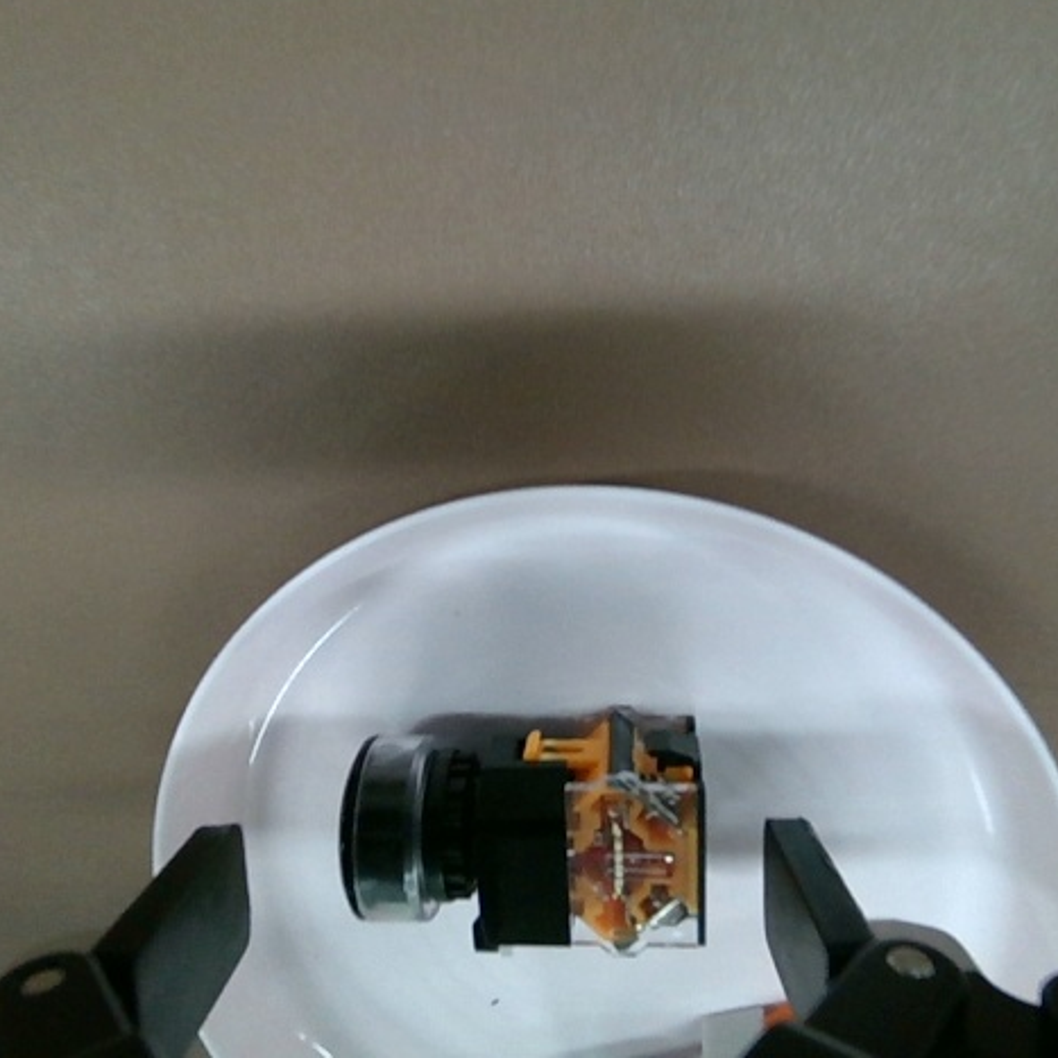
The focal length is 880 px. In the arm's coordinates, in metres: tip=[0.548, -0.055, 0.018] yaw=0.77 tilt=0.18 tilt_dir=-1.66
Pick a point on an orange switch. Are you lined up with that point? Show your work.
Orange switch: pixel (524, 846)
Going straight down, the gripper lands at: (504, 836)
Offset right in the image ~ 0.005 m
Offset up in the image ~ 0.002 m
Image right, in the arm's axes = (cos(yaw), sin(yaw)) = (cos(0.77), sin(0.77)) = (0.718, 0.696)
Image up, in the arm's axes = (-sin(yaw), cos(yaw)) = (-0.696, 0.718)
Move = offset right * image right + offset up * image up = 0.005 * (0.718, 0.696) + 0.002 * (-0.696, 0.718) = (0.002, 0.005) m
Goal = tip + move = (0.548, -0.055) + (0.002, 0.005) = (0.550, -0.050) m
Length of the move = sqrt(0.002**2 + 0.005**2) = 0.005 m
Lined up (within 0.02 m)? 0.005 < 0.02, so yes
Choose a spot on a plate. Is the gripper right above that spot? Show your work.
Plate: pixel (875, 651)
Going straight down, the gripper lands at: (504, 836)
Offset right in the image ~ 0.068 m
Offset up in the image ~ 0.033 m
Image right, in the arm's axes = (cos(yaw), sin(yaw)) = (cos(0.77), sin(0.77)) = (0.718, 0.696)
Image up, in the arm's axes = (-sin(yaw), cos(yaw)) = (-0.696, 0.718)
Move = offset right * image right + offset up * image up = 0.068 * (0.718, 0.696) + 0.033 * (-0.696, 0.718) = (0.026, 0.071) m
Goal = tip + move = (0.548, -0.055) + (0.026, 0.071) = (0.574, 0.016) m
Length of the move = sqrt(0.026**2 + 0.071**2) = 0.076 m
Lined up (within 0.02 m)? 0.076 >= 0.02, so no
